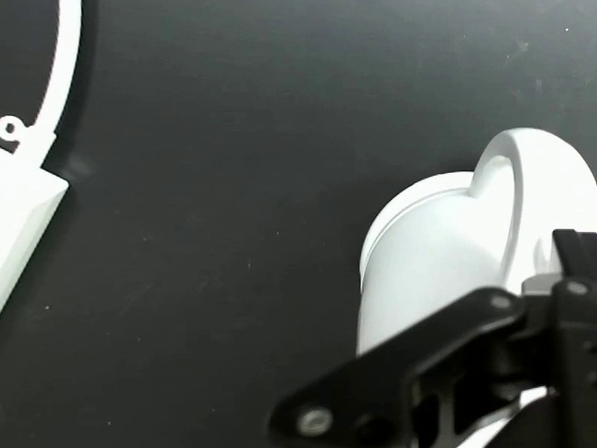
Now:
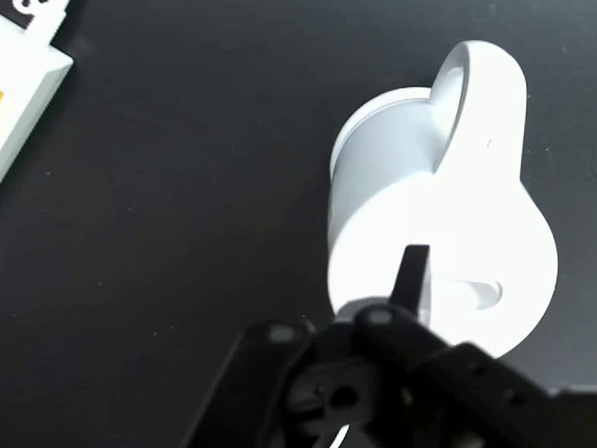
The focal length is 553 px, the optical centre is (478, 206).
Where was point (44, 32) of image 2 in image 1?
[32, 156]
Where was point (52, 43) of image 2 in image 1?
[43, 166]
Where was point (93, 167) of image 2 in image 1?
[97, 295]
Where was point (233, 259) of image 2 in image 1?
[256, 385]
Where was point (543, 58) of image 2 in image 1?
out of view
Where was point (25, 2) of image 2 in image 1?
[9, 128]
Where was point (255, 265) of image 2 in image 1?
[281, 390]
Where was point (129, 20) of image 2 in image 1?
[128, 134]
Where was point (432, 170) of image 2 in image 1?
hidden
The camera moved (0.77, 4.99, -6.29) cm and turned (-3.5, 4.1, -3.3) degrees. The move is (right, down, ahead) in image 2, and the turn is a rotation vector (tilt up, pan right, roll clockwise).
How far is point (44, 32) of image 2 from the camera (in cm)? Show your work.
In image 1: (32, 156)
Lens distortion: small
Without the rotation = (32, 156) rotated by (3.5, -4.1, 3.3) degrees = (-37, 89)
Parallax in x = -37 − 44 = -81 px
Pixels from centre = -37 − 478 = -515 px
Depth = (focal length × move right − pixels from centre × move ahead) ÷ parallax = (553 × 0.77 − (-515) × (-6.29)) ÷ (-81) = (425.81 − 3239.35) ÷ (-81) = -2813.54 ÷ (-81) = 34.7 cm
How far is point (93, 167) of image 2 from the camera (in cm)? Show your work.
In image 1: (97, 295)
Lens distortion: small
Without the rotation = (97, 295) rotated by (3.5, -4.1, 3.3) degrees = (35, 240)
Parallax in y = 240 − 167 = 73 px
Pixels from centre = 240 − 206 = 34 px
Depth = (focal length × move down − pixels from centre × move ahead) ÷ parallax = (553 × 4.99 − 34 × (-6.29)) ÷ 73 = (2759.47 − (-213.86)) ÷ 73 = 2973.33 ÷ 73 = 40.7 cm
